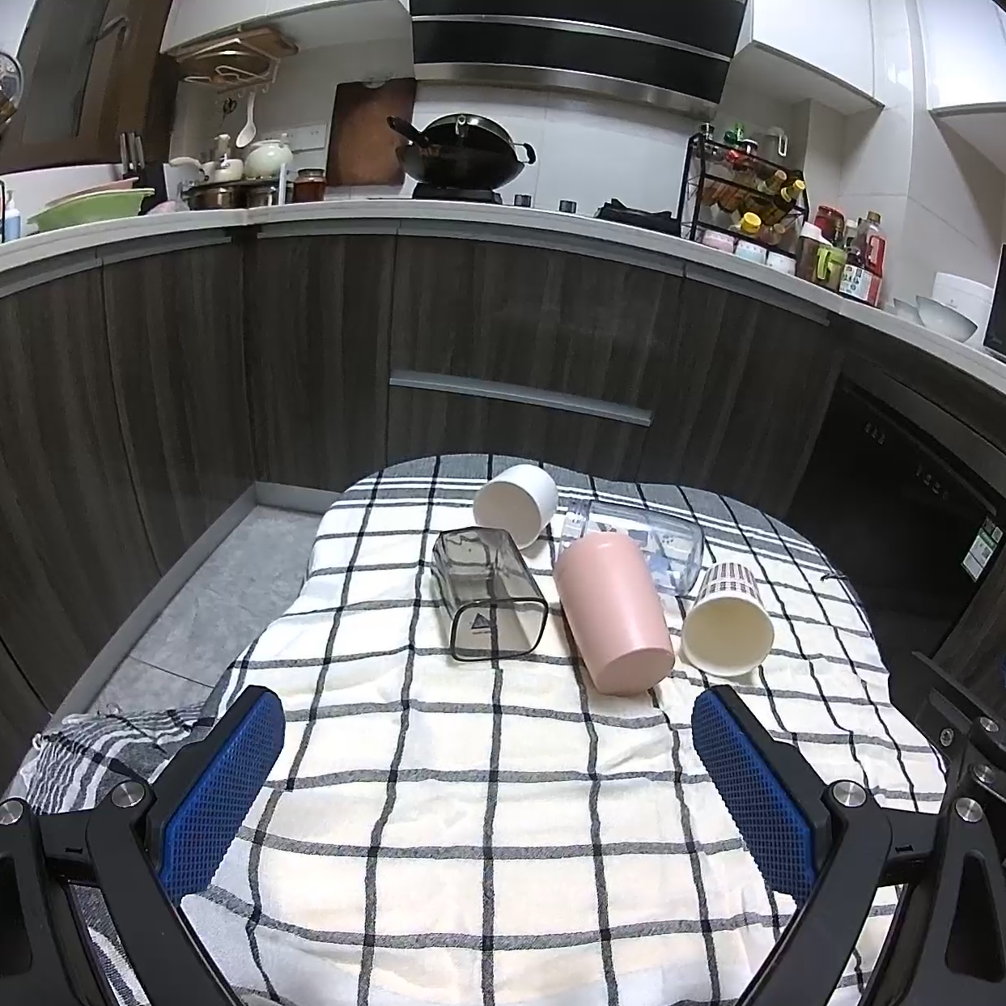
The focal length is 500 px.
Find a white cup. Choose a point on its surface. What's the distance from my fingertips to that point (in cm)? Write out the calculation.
Where the fingertips would meet: pixel (486, 678), depth ≈ 13.1 cm
White cup: pixel (518, 501), depth ≈ 43.9 cm
Ahead = object depth - fingertip depth = 43.9 - 13.1 = 30.8 cm
Right of the fingertips ≈ 2.7 cm
Down from the fingertips ≈ -7.6 cm
Distance = √(ahead² + right² + down²) = √(30.8² + 2.7² + (-7.6)²) = 31.8 cm
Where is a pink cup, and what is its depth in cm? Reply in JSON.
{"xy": [613, 607], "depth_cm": 33.1}
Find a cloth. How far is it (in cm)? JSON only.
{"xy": [500, 851], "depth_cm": 23.3}
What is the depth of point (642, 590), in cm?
34.1
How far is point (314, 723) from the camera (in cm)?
28.6
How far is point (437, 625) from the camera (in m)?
0.374
